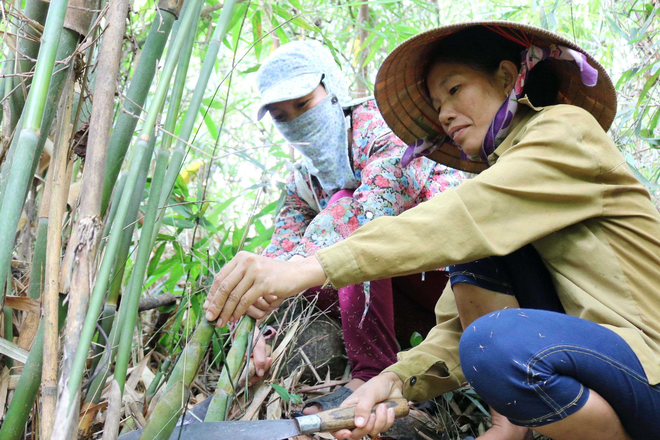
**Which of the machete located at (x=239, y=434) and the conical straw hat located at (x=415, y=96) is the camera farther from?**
The conical straw hat

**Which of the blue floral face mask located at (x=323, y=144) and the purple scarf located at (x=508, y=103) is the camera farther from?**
The blue floral face mask

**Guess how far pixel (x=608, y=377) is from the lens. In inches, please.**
Roughly 46.7in

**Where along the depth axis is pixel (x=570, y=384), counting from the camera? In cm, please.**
Roughly 118.1cm

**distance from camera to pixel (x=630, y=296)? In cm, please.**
Roughly 126.4cm

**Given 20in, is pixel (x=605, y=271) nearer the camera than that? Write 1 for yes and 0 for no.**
0

